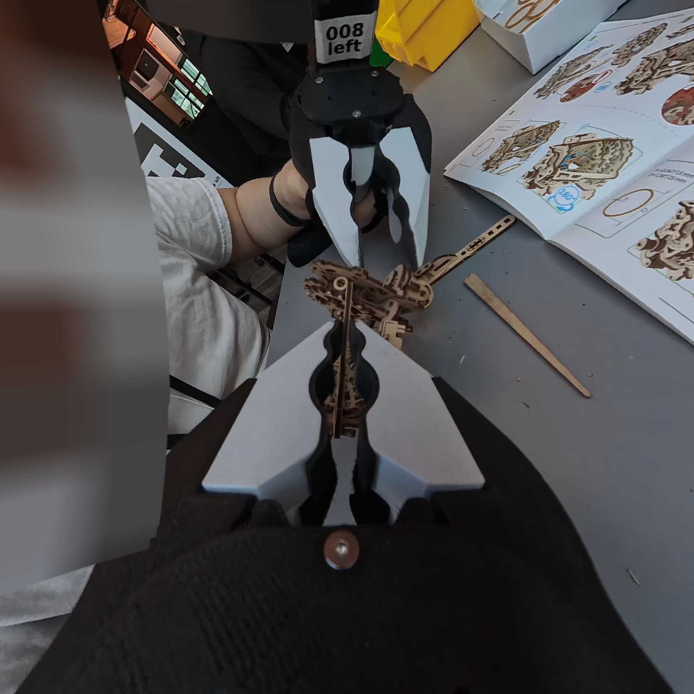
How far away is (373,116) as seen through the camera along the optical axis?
198 mm

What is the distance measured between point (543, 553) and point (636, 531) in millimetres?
91

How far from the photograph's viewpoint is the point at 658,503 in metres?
0.105

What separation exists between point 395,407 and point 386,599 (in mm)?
46

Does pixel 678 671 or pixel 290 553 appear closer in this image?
pixel 290 553

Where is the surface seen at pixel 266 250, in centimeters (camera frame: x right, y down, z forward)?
(-13.8, -16.7, 50.3)

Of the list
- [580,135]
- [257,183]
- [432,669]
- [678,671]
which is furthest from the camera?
[257,183]

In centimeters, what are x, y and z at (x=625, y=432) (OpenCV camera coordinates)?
(11.3, 3.5, 11.8)

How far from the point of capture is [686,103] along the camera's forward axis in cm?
15.0

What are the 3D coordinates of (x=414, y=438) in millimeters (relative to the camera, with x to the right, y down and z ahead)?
(17, 24, 75)

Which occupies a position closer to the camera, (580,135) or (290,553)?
(290,553)

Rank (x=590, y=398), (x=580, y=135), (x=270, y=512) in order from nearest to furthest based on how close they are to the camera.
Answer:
(x=270, y=512) < (x=590, y=398) < (x=580, y=135)

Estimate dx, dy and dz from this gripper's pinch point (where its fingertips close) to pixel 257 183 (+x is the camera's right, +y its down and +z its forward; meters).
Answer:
(-0.125, -0.220, 0.261)

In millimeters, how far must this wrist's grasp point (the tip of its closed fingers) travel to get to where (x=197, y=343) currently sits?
266

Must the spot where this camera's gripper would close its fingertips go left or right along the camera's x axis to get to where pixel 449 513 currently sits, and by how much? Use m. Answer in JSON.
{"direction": "right", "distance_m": 0.022}

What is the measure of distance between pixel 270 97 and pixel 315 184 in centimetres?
96.5

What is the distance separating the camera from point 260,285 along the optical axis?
2.726 m

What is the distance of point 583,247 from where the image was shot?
0.154 meters

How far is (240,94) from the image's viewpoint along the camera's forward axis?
2.928 ft

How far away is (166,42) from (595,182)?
298.51 inches

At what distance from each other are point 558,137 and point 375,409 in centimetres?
22.7

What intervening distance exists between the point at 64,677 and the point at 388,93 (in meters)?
0.284

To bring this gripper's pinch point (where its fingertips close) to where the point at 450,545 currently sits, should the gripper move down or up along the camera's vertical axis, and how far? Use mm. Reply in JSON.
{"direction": "down", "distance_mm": 48}

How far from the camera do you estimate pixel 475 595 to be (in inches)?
1.77

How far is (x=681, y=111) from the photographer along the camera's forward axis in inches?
5.93

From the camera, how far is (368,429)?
0.077 metres

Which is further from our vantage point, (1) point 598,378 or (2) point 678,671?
(1) point 598,378
